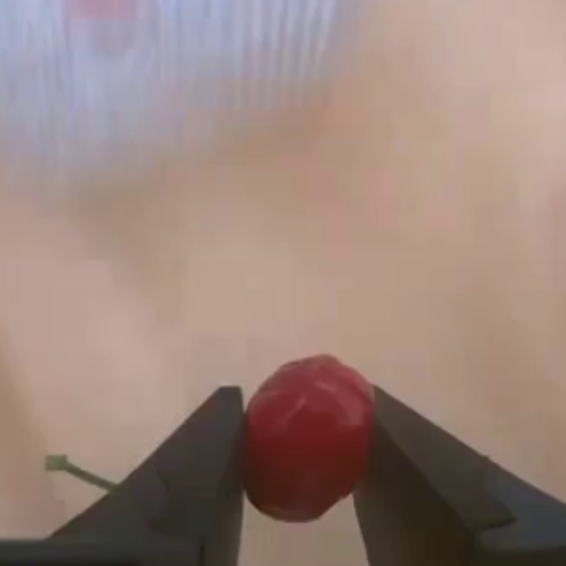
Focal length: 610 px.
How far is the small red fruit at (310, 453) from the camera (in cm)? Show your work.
Real size ~ 2.5 cm
Edge pixels: (310, 358), (310, 519)
Apparent size = 519 - 358 = 161 px
Depth = focal length * real size / apparent size = 610 * 2.5 / 161 = 9.5 cm
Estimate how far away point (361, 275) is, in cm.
19.6
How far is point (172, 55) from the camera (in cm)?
21.8
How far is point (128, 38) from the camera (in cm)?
22.0
